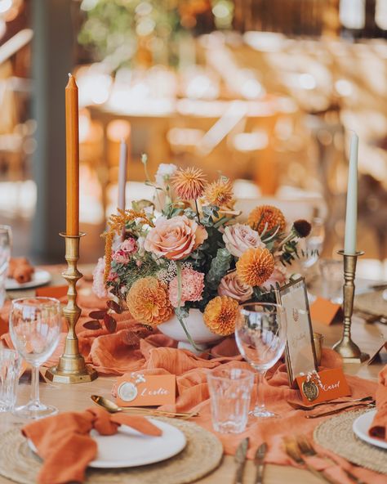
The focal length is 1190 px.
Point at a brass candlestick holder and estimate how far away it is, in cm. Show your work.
Location: (72, 314)
Opposite edges: (70, 383), (72, 235)
Span in pixels = sqrt((72 - 70)^2 + (383 - 235)^2) = 148 px
Real span: about 24.0 cm
Distance = focal length * real span / span in pixels = 1190 * 24.0 / 148 = 193.0 cm
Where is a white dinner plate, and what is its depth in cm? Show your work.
Location: (135, 446)
Opposite edges: (33, 451), (185, 441)
Span in pixels = sqrt((185 - 33)^2 + (451 - 441)^2) = 152 px
Real span: about 20.2 cm
Distance = focal length * real span / span in pixels = 1190 * 20.2 / 152 = 158.1 cm
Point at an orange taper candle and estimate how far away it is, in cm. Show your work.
Location: (71, 159)
Opposite edges: (69, 73), (73, 234)
Span in pixels = sqrt((73 - 69)^2 + (234 - 73)^2) = 161 px
Real span: about 25.7 cm
Distance = focal length * real span / span in pixels = 1190 * 25.7 / 161 = 190.0 cm
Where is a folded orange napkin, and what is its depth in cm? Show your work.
Location: (76, 440)
Opposite edges: (40, 454), (143, 417)
Span in pixels = sqrt((143 - 40)^2 + (454 - 417)^2) = 109 px
Real span: about 14.2 cm
Distance = focal length * real span / span in pixels = 1190 * 14.2 / 109 = 155.0 cm
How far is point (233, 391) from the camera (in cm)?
167.2
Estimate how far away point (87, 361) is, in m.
2.03
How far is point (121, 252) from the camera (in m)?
2.02
